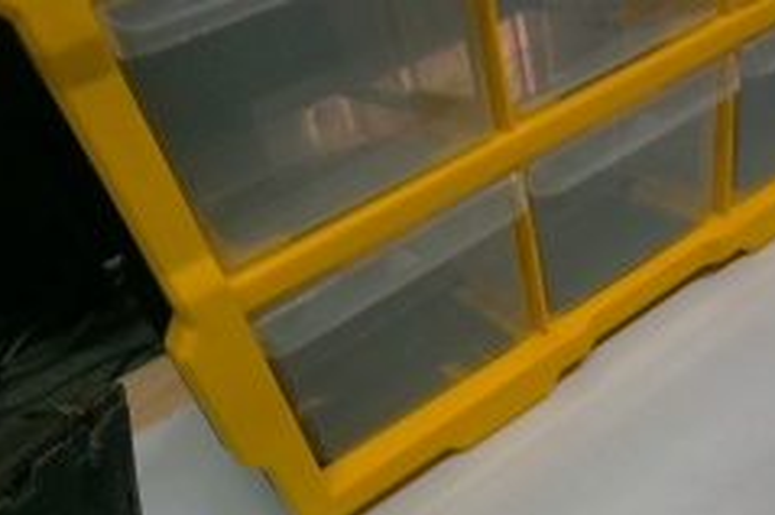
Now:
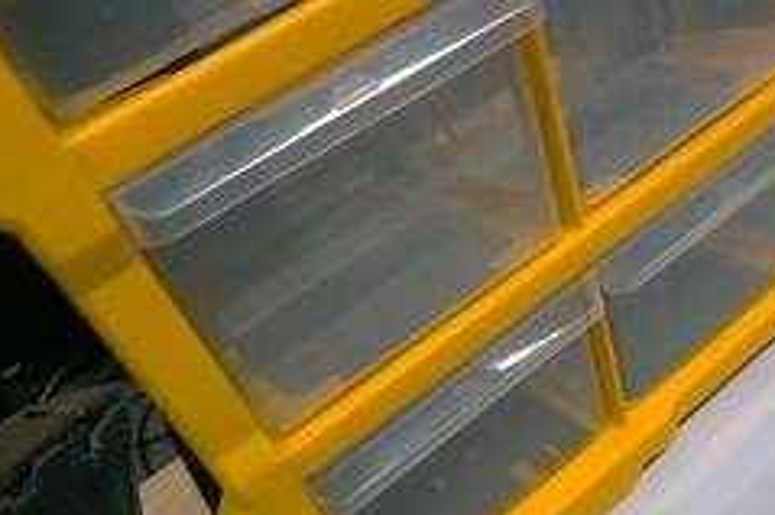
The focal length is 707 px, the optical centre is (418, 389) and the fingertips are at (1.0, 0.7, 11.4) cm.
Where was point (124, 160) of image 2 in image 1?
out of view
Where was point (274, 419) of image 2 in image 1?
[226, 256]
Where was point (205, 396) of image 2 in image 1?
[165, 211]
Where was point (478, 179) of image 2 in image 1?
[424, 91]
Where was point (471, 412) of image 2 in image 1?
[403, 279]
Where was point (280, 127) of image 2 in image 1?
out of view
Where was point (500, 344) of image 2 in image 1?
[432, 224]
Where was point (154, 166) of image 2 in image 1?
out of view
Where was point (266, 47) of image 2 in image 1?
out of view
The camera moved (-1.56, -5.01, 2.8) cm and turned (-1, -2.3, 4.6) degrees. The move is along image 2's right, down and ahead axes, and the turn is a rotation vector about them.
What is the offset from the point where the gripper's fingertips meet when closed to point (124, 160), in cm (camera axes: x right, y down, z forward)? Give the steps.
Same point in image 1: out of view, so can't triangulate
Depth ≈ 14.6 cm
Right of the camera = (x − centre x) × depth ÷ focal length = (124 − 418) × 14.6 ÷ 707 = -6.1 cm
Down from the camera = (y − centre y) × depth ÷ focal length = (160 − 389) × 14.6 ÷ 707 = -4.7 cm
Offset = (right, down, depth) − fingertips = (-6.1, -4.7, 14.6) − (1.0, 0.7, 11.4) = (-7.1, -5.4, 3.2) cm
Between the fingers? no
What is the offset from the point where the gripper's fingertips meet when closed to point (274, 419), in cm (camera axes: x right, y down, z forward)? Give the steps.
Same point in image 1: (226, 256)
Lens distortion: small
Corrected for the turn = (226, 256) rotated by (1, 2.3, -4.6) degrees = (245, 259)
Parallax in y = 259 − 419 = -160 px
Pixels from centre = 259 − 389 = -130 px
Depth = (focal length × move down − pixels from centre × move ahead) ÷ parallax = (707 × (-5.01) − (-130) × 2.8) ÷ (-160) = (-3542.07 − (-364)) ÷ (-160) = -3178.07 ÷ (-160) = 19.9 cm
Right of the camera = (x − centre x) × depth ÷ focal length = (274 − 418) × 19.9 ÷ 707 = -4.1 cm
Down from the camera = (y − centre y) × depth ÷ focal length = (419 − 389) × 19.9 ÷ 707 = 0.8 cm
Offset = (right, down, depth) − fingertips = (-4.1, 0.8, 19.9) − (1.0, 0.7, 11.4) = (-5.1, 0.1, 8.5) cm
Between the fingers? no
